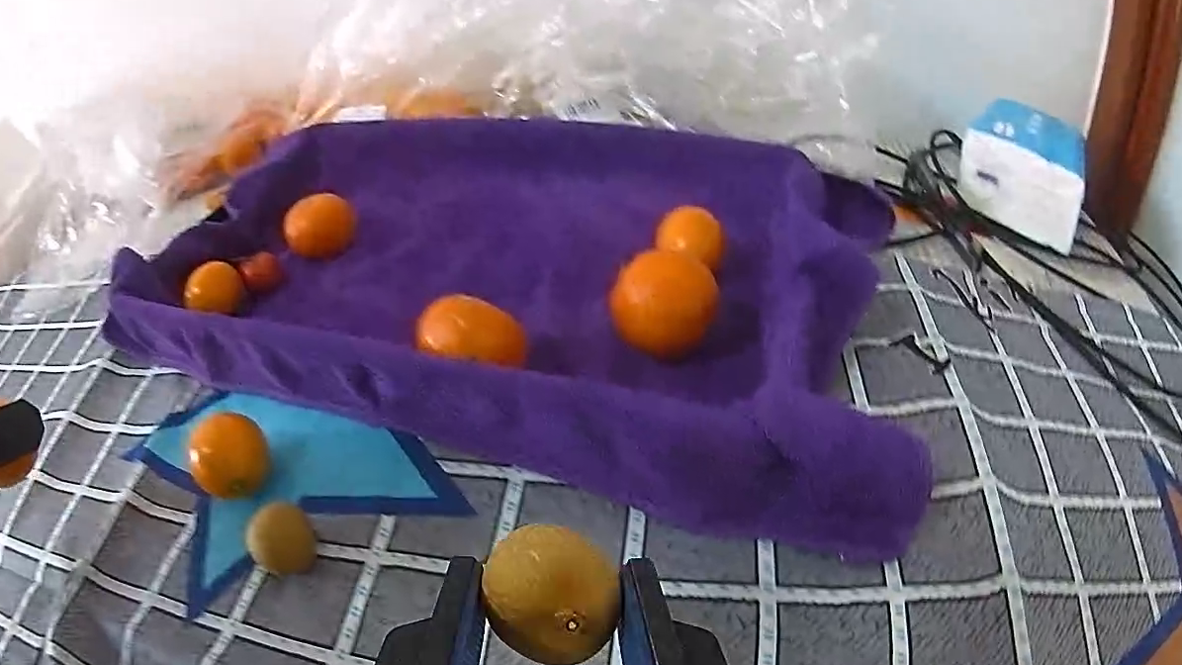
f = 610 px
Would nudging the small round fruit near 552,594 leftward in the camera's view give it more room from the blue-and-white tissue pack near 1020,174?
yes
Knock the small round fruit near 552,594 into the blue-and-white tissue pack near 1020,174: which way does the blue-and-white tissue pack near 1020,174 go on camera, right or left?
right
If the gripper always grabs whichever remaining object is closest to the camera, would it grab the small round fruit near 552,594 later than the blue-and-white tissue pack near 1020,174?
no
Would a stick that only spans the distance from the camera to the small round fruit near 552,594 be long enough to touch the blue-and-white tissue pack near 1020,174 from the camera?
no
